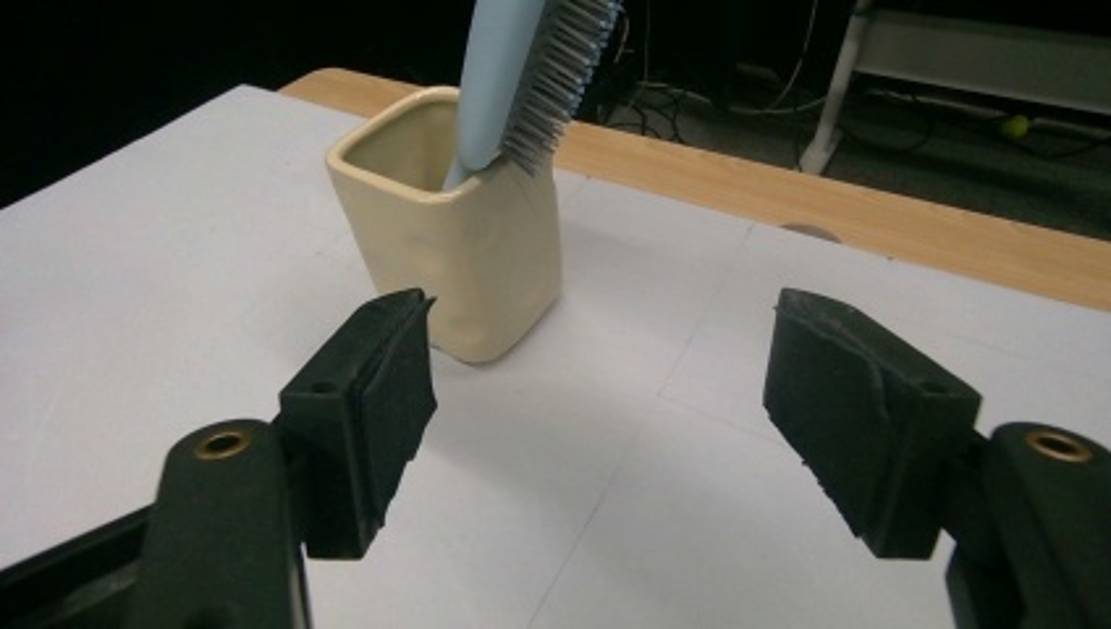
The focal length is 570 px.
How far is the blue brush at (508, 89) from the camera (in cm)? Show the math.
Real span ~ 4.0 cm
Edge pixels: (461, 80), (576, 103)
Apparent span = sqrt((576 - 461)**2 + (103 - 80)**2) = 117 px
Depth = focal length * real span / apparent span = 570 * 4.0 / 117 = 19.5 cm
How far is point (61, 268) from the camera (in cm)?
38.2
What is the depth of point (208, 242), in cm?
39.1
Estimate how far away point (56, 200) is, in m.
0.442
